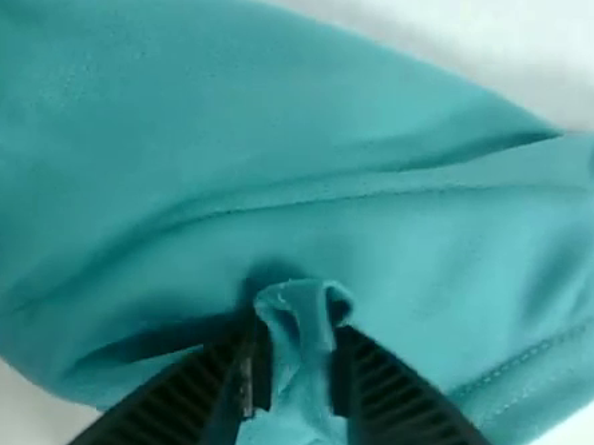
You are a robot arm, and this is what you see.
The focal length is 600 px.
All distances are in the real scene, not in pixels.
| point (392, 149) / point (403, 324) distance | 4.0 centimetres |
| range to point (392, 149) | 13.8 centimetres |
| point (438, 103) camera distance | 14.0 centimetres |
| true distance point (117, 96) to point (438, 103) | 7.2 centimetres |
| straight-line distance point (149, 230) to point (169, 247) | 0.6 centimetres |
| camera-to-point (403, 324) distance | 13.7 centimetres |
| range to point (297, 373) | 13.2 centimetres |
| distance camera to point (169, 247) | 13.2 centimetres |
